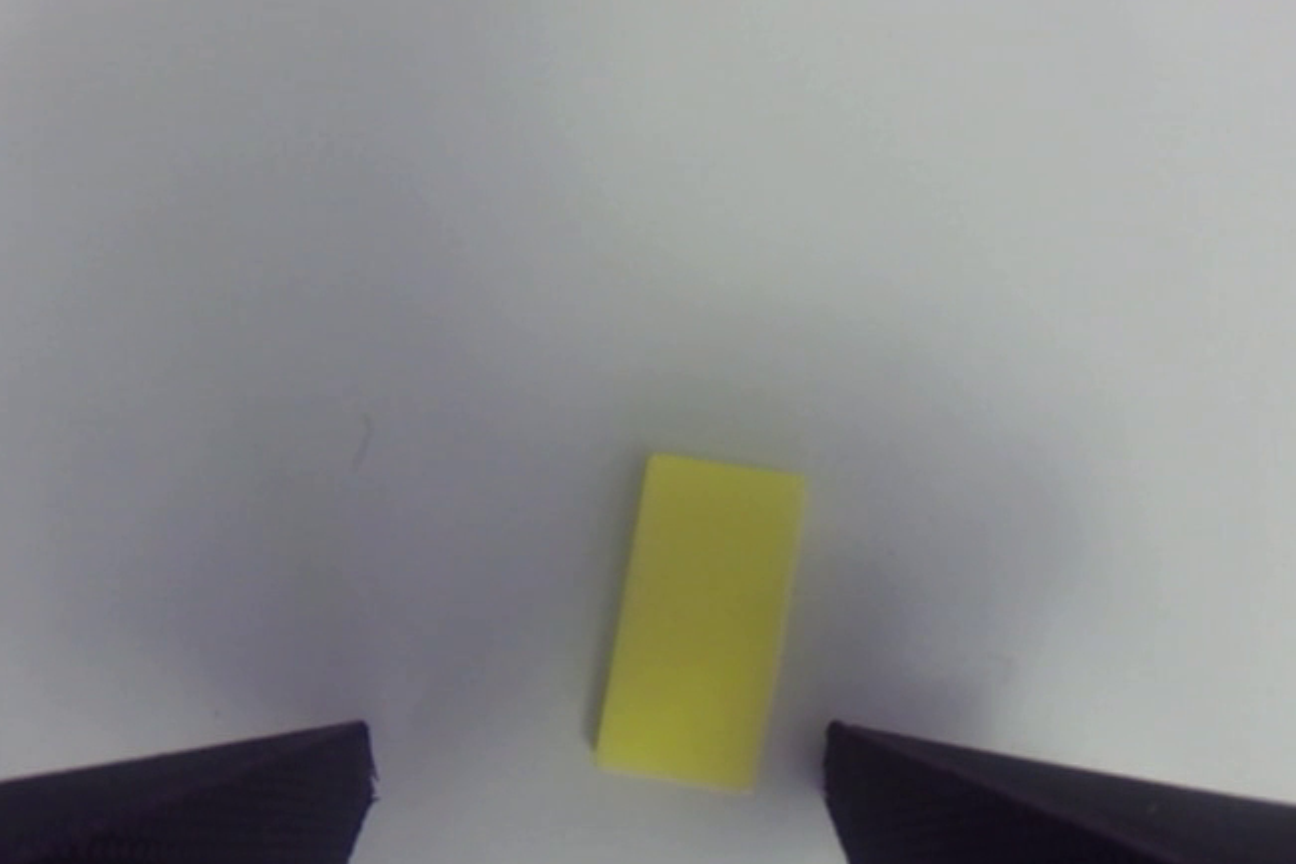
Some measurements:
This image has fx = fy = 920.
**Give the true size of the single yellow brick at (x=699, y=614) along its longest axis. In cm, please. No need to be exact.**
Best guess, 4 cm.

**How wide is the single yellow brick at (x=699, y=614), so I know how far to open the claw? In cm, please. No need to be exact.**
Probably around 2 cm.

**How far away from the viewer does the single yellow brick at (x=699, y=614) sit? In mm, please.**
About 116 mm from the camera.

